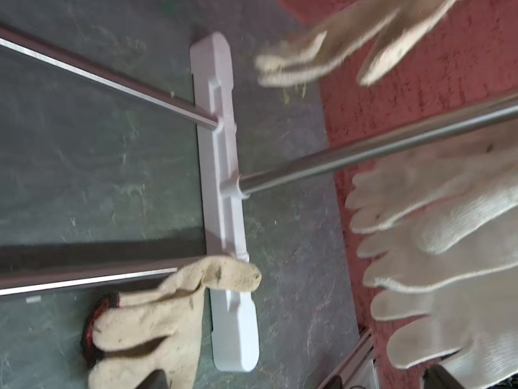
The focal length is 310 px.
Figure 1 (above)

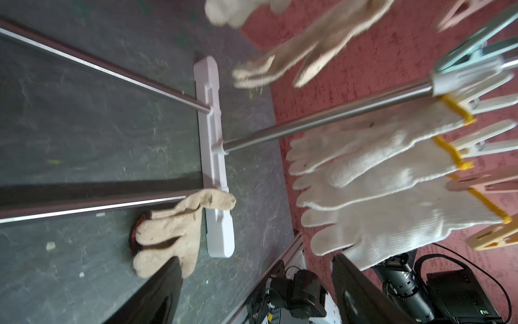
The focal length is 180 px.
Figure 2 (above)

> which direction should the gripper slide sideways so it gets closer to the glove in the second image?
left
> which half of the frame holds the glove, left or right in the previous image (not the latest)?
left
